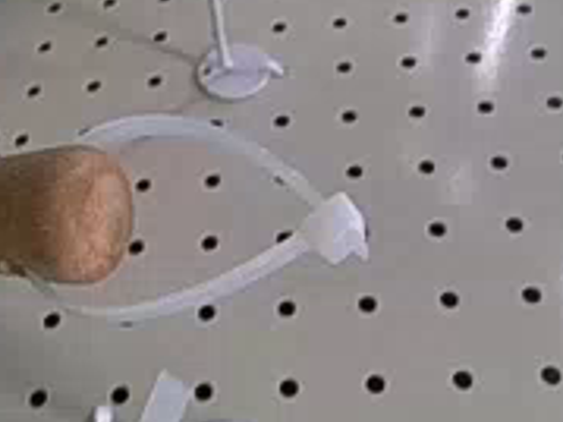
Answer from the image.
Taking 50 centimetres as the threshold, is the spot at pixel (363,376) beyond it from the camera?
no

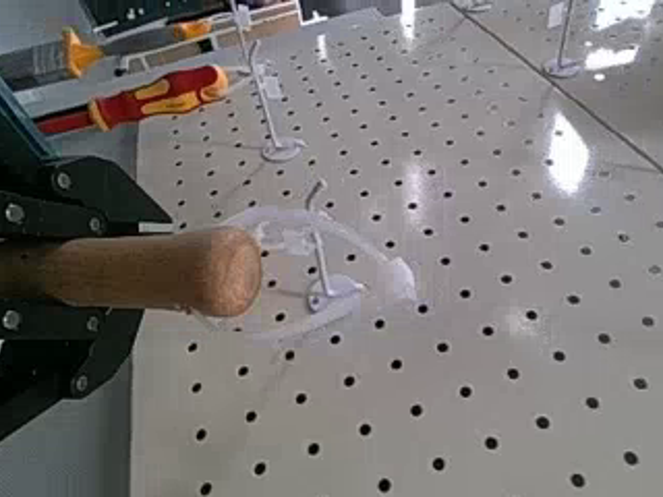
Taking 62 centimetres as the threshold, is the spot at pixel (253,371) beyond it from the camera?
no

